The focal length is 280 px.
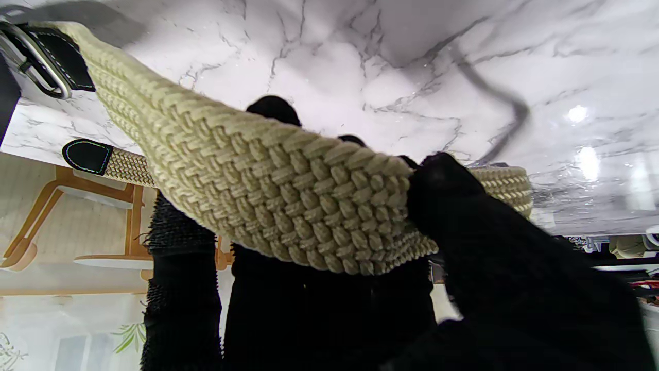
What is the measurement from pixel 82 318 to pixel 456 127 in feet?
2.070

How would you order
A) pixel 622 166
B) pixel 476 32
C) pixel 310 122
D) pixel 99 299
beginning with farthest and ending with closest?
pixel 99 299
pixel 622 166
pixel 310 122
pixel 476 32

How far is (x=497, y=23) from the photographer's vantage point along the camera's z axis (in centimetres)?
12.8

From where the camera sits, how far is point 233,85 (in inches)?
7.32

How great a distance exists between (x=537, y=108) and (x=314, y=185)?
194 mm

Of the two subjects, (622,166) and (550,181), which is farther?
(550,181)

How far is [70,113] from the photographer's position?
0.236 m

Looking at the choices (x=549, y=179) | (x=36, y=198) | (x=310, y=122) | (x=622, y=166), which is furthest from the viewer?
(x=36, y=198)

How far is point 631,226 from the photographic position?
0.547 meters

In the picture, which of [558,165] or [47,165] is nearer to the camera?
[558,165]

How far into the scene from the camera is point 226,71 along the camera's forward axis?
173mm

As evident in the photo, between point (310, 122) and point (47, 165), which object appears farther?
point (47, 165)

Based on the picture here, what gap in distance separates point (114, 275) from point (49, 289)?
0.093 metres

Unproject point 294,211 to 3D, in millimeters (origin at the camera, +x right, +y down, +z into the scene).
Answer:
(-8, 6, 78)

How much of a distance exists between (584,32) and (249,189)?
168 mm

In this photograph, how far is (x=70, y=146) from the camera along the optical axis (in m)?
0.290

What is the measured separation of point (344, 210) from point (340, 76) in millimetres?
119

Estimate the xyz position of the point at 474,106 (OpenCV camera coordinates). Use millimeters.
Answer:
(104, -56, 191)

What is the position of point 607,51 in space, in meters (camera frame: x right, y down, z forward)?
(0.143, -0.069, 0.138)

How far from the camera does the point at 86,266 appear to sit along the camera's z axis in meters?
0.492

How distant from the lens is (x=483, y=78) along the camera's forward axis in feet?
0.536

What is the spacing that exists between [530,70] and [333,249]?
15.8cm

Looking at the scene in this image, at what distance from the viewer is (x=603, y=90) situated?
167 mm
